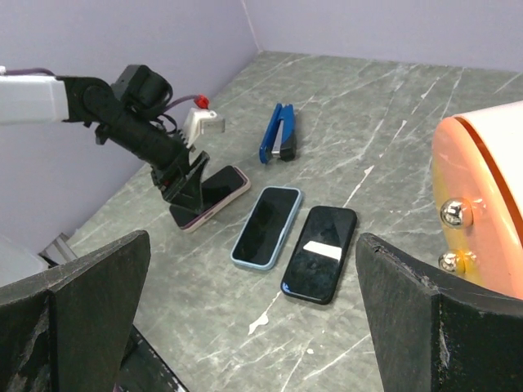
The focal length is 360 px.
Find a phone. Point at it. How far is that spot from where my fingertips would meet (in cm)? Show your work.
Where the fingertips would meet: pixel (252, 239), depth ≈ 14.9 cm
Phone: pixel (316, 261), depth ≈ 50.0 cm
Forward = object depth - fingertip depth = 50.0 - 14.9 = 35.1 cm
Right of the fingertips ≈ 7.7 cm
Down from the fingertips ≈ 7.6 cm
Straight-line distance = sqrt(forward^2 + right^2 + down^2) = sqrt(35.1^2 + 7.7^2 + 7.6^2) = 36.7 cm
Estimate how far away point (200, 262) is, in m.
0.592
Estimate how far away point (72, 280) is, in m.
0.091
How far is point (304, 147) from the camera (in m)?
0.674
